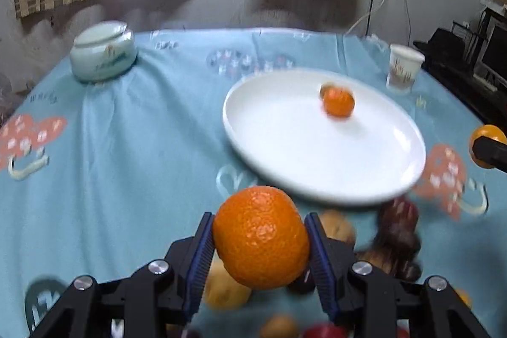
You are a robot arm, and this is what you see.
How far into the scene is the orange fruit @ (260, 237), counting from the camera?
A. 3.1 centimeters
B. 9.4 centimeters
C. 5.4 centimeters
B.
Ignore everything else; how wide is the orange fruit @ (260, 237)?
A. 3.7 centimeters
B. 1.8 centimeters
A.
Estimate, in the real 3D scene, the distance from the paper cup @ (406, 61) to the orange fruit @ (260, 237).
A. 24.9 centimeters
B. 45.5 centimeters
B.
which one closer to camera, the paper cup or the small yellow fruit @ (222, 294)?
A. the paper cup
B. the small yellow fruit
B.
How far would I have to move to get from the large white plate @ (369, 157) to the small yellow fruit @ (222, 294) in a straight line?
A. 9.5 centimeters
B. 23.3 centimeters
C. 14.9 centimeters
B.
